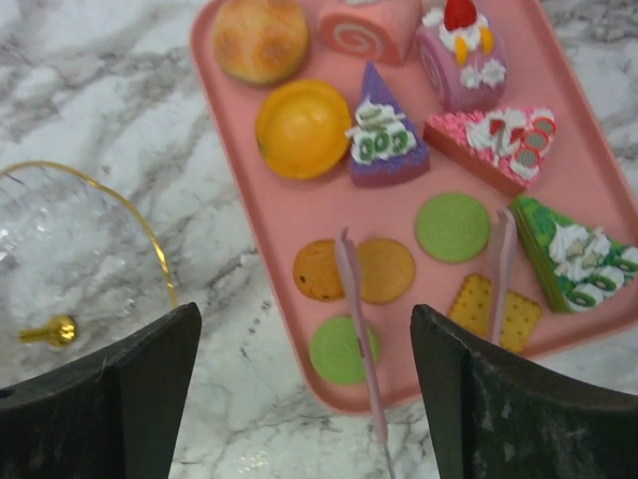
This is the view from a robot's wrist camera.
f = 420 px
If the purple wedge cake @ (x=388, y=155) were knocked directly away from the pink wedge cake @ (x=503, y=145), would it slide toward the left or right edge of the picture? Left.
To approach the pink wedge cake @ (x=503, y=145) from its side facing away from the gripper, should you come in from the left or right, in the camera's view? Right.
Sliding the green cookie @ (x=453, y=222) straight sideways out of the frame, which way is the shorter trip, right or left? Right.
